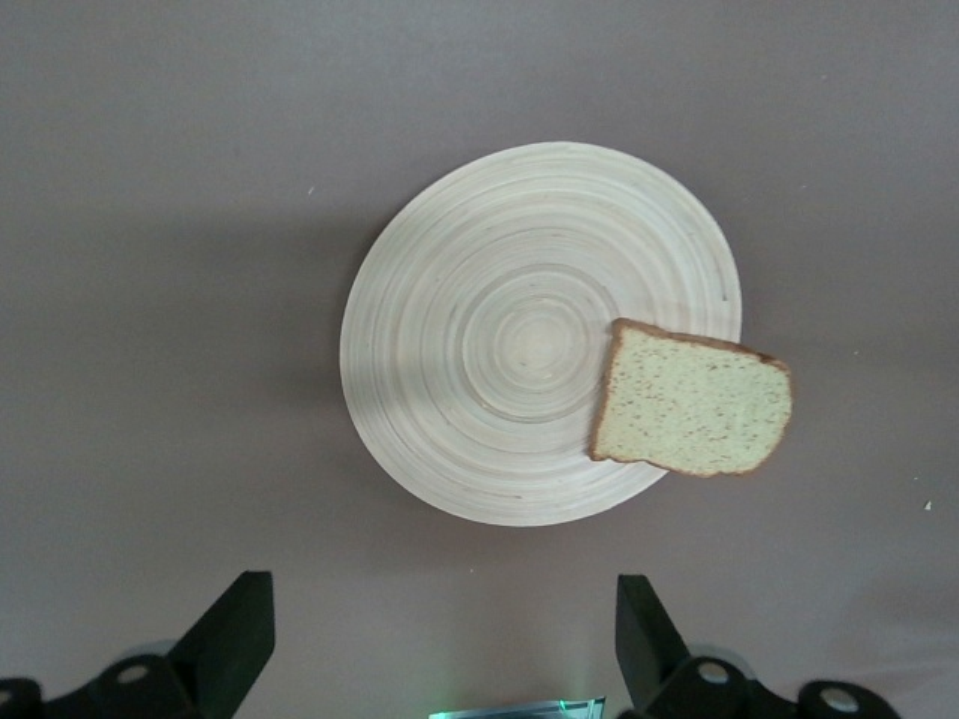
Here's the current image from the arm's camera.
How far to the side of the end effector does the bread located at x=694, y=405 lie? (Unit: centimeters) Roughly is fine. 17 right
The plate located at x=487, y=295: left or right of the hand? right
Would the bread located at x=694, y=405 remain out ahead of the end effector after it moves 10 centimetres forward? (yes/no) yes
Forward gap along the gripper's axis between gripper tips and the plate located at x=487, y=295? (Unit: centimeters) Roughly is fine. Just the number. 27
For alignment with the plate located at x=487, y=295, how much vertical motion in the tool frame does the gripper need? (Unit: centimeters) Roughly is fine. 9 up
